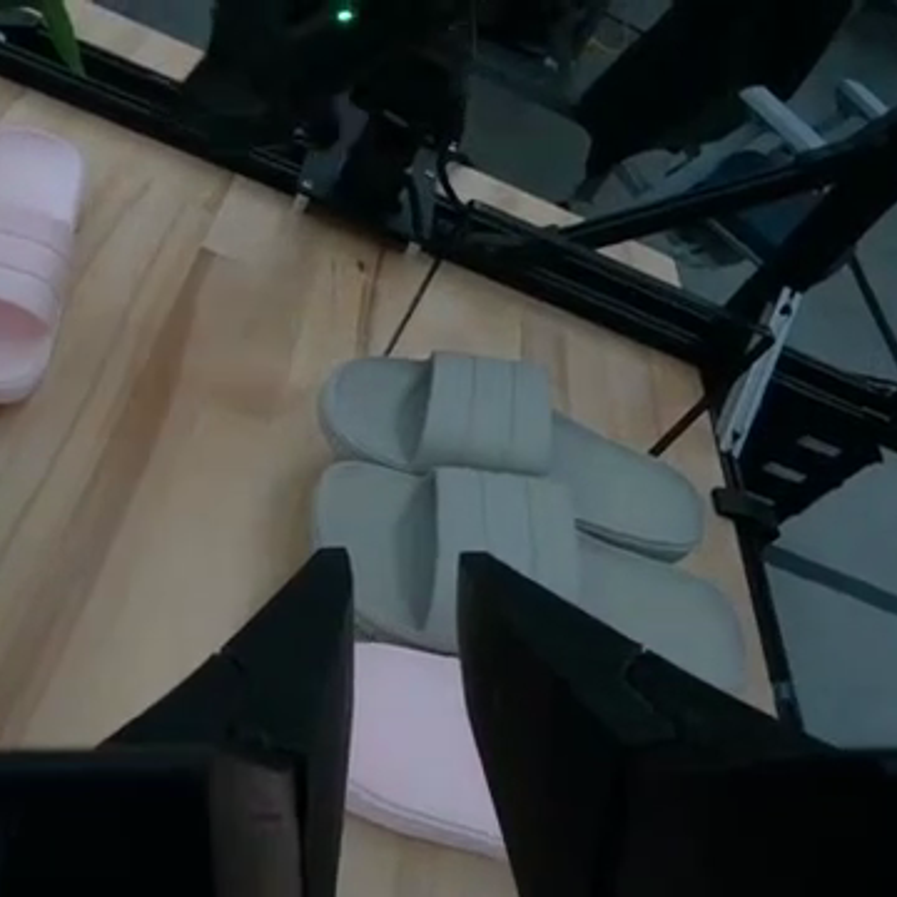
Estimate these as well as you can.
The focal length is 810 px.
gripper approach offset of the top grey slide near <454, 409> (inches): 13.8
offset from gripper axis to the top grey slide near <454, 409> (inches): right: 2.2 and down: 3.1
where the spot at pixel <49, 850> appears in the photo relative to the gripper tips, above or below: below
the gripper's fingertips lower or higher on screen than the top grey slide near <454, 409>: lower
